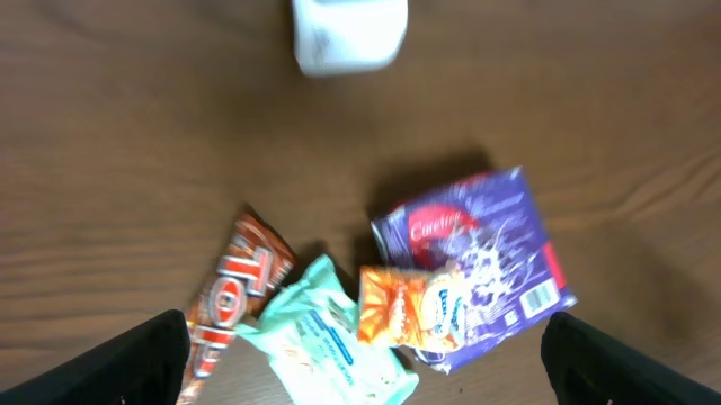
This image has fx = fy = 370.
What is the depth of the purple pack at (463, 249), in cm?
26.8
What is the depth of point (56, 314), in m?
0.243
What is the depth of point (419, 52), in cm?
34.5
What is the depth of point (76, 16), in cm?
27.3
